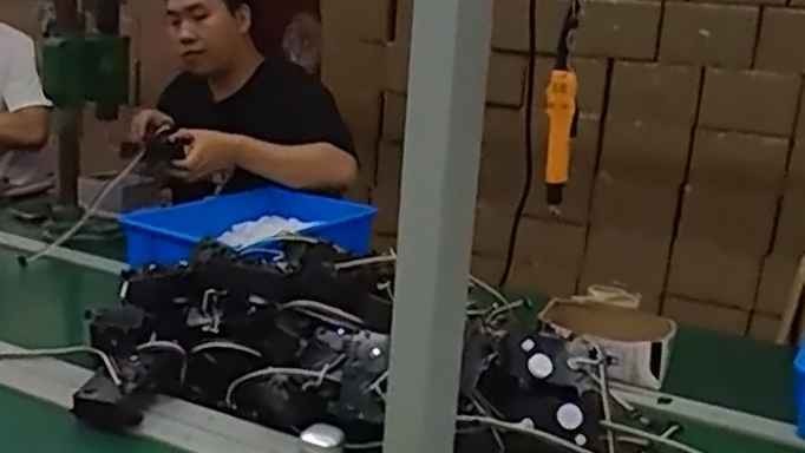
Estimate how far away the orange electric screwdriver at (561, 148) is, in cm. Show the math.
Edge pixels: (562, 69), (556, 214)
Physical size across the view ≈ 21.4 cm
Apparent size = √((562 - 556)² + (214 - 69)²) = 145 px
Focal length ≈ 830 px
Distance = focal length × physical size / apparent size = 830 × 21.4 / 145 = 122.5 cm
